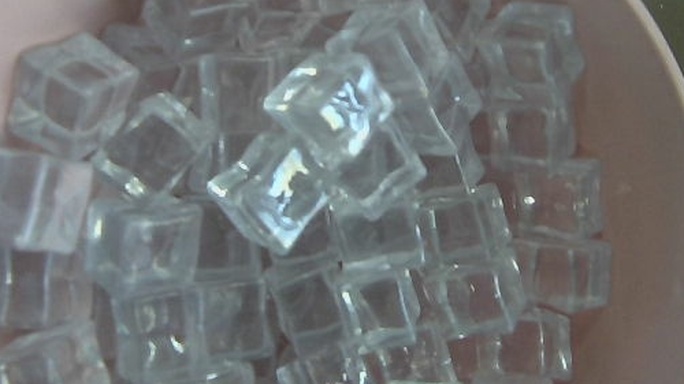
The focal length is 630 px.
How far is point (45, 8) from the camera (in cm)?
14.2
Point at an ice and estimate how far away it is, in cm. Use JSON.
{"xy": [17, 198], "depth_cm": 14.6}
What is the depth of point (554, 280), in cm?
19.4
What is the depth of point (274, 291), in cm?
18.0
